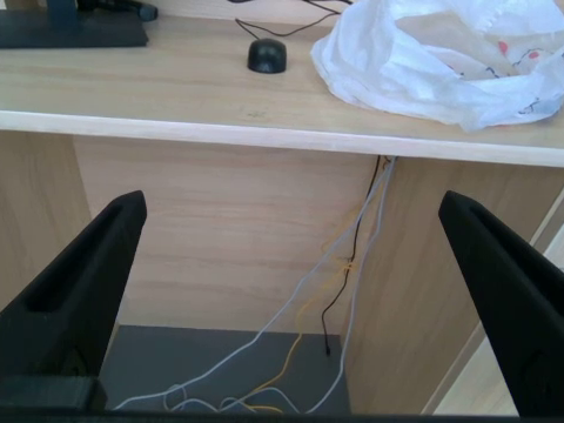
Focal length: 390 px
Q: Which way across the photo must the mouse be dragged so that it reaches the bag at (464, 65)? Choose right or left.
A) right
B) left
A: A
Q: Does the mouse measure more than 10 cm in width?
A) Yes
B) No
A: B
